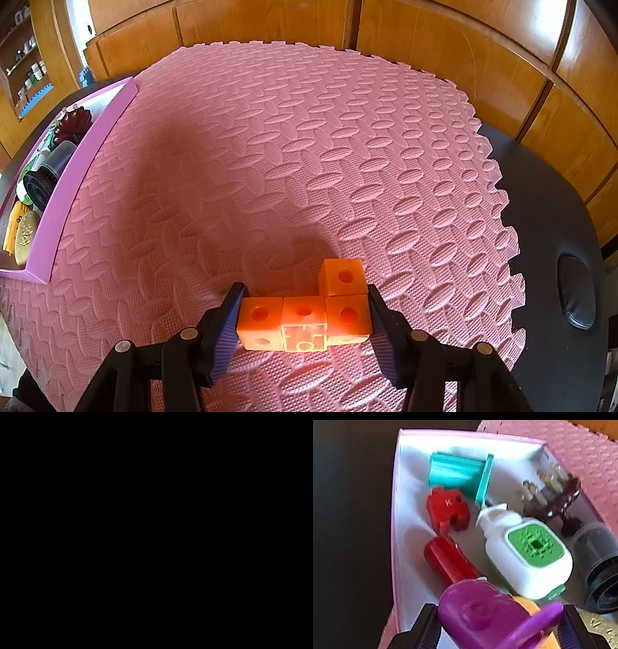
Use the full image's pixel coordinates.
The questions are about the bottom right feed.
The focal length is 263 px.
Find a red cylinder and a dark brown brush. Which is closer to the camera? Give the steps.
Red cylinder: at (449, 560), depth ≈ 17.6 cm
Dark brown brush: at (559, 498), depth ≈ 21.3 cm
Compare the depths: 17.6 < 21.3
Closer to the camera: red cylinder
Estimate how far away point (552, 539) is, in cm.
18.7
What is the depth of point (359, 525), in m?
0.24
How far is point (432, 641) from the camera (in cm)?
10.5
